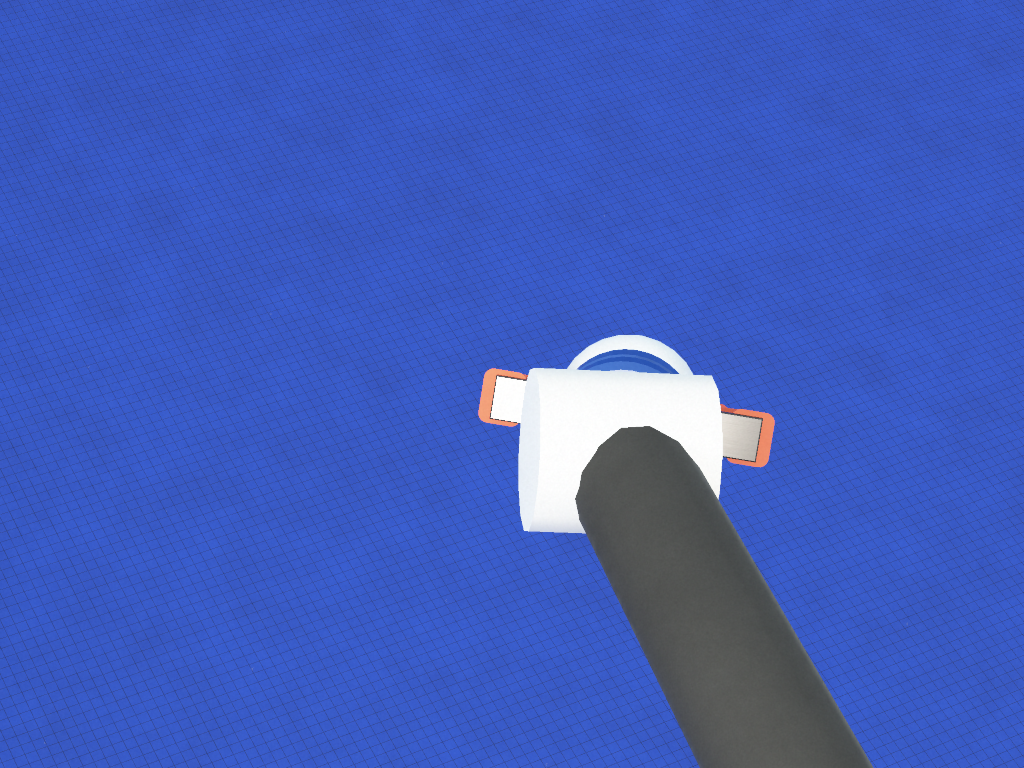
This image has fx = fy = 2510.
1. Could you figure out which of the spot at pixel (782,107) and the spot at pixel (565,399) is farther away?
The spot at pixel (782,107).
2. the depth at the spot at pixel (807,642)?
~233 cm.
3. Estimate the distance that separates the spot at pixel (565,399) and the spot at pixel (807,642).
~154 cm.
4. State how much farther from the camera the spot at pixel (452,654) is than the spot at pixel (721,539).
~150 cm.
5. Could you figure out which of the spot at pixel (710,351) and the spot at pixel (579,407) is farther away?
The spot at pixel (710,351).
